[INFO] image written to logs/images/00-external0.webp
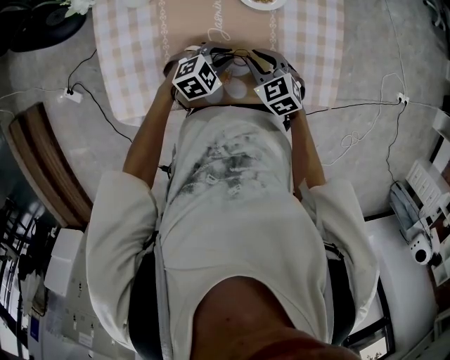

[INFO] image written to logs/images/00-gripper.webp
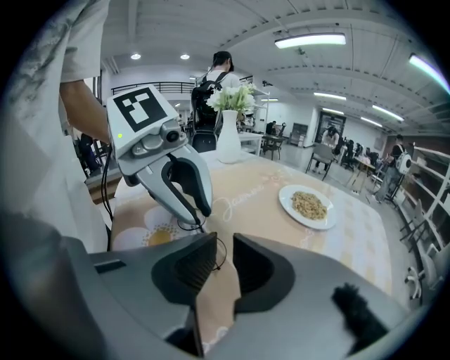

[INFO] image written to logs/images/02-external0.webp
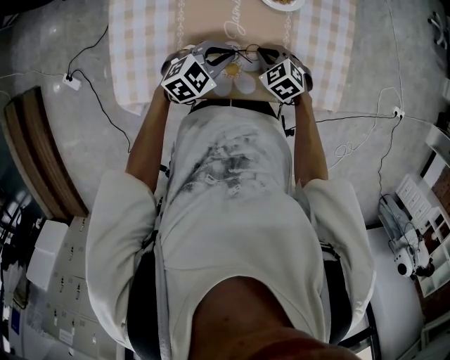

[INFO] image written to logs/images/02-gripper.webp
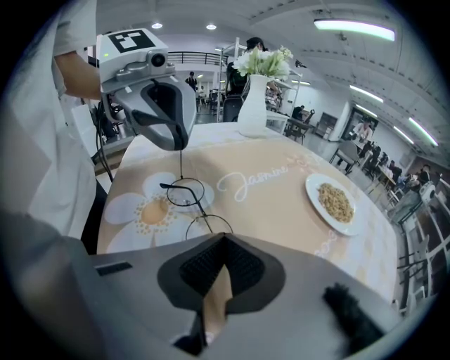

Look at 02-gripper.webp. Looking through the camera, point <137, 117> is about 7.3 cm away.
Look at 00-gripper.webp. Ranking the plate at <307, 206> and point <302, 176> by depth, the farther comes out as point <302, 176>.
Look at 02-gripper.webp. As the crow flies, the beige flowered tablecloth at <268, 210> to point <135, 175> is 25.6 cm.
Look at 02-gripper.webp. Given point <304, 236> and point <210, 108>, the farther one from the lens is point <210, 108>.
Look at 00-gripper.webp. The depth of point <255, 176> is 34.3 cm.
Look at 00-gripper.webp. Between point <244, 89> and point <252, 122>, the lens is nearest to point <244, 89>.
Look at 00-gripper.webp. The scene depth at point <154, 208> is 20.7 cm.
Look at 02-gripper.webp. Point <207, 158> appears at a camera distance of 23.6 cm.
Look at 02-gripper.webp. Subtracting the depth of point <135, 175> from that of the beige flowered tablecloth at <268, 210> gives -2.9 cm.
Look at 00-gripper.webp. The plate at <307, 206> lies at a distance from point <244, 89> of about 41.5 cm.
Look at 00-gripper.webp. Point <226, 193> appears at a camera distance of 26.4 cm.
